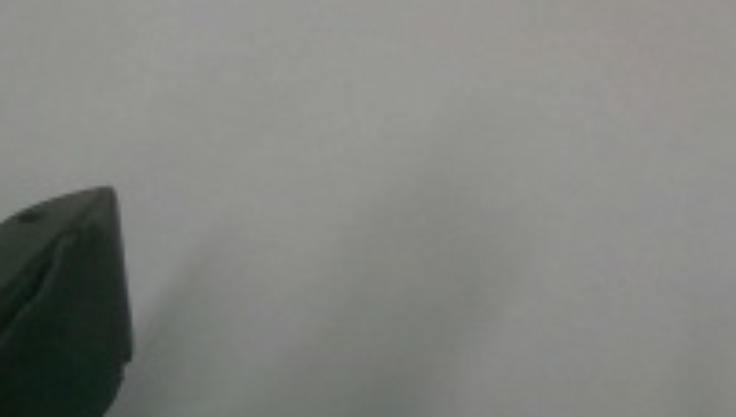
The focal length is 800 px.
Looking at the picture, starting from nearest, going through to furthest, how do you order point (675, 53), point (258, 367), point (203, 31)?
point (258, 367) → point (203, 31) → point (675, 53)

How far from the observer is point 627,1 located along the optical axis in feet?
0.594

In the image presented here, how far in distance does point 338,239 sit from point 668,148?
0.076 meters

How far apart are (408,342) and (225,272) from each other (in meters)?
0.033

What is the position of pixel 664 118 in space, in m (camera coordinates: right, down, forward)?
(0.064, -0.019, 0.170)

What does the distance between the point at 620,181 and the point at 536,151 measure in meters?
0.019

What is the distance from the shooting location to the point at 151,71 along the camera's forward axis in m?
0.142

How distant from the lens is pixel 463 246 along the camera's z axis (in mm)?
145

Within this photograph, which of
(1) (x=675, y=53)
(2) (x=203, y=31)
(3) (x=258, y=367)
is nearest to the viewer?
(3) (x=258, y=367)

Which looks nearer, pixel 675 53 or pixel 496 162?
pixel 496 162

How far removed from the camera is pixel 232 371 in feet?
0.411

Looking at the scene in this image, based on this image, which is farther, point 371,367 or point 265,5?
point 265,5

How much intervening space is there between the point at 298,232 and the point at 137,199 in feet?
0.090

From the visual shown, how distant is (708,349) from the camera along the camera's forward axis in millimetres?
150

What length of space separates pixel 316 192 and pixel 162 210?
27mm

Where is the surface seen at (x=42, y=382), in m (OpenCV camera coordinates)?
(-0.030, 0.016, 0.074)

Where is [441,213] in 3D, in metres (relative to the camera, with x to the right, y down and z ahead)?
(0.013, 0.001, 0.146)

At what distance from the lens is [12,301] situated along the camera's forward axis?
0.070 m

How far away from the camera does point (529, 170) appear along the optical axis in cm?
15.5

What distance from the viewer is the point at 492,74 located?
0.532 feet

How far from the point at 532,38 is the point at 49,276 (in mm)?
122

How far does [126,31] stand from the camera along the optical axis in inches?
5.67
